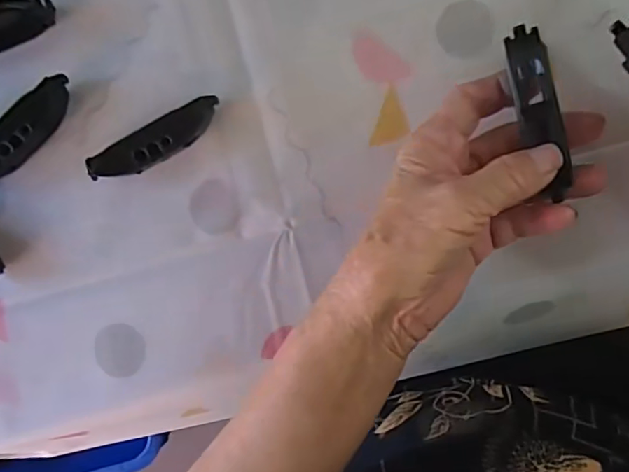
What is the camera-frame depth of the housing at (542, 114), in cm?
26.2
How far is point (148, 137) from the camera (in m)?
0.301
